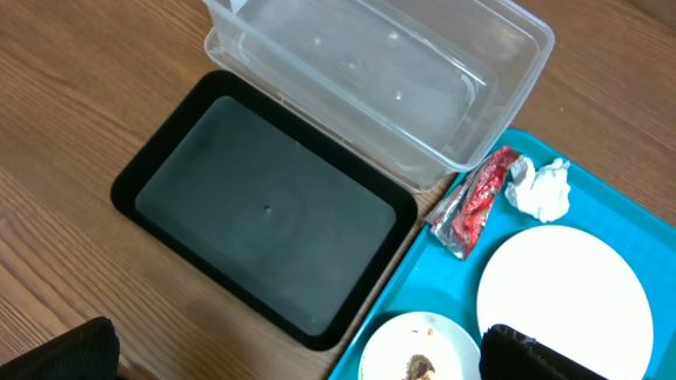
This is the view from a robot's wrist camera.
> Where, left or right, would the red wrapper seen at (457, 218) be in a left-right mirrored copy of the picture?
Left
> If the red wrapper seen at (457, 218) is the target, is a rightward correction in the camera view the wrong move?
No
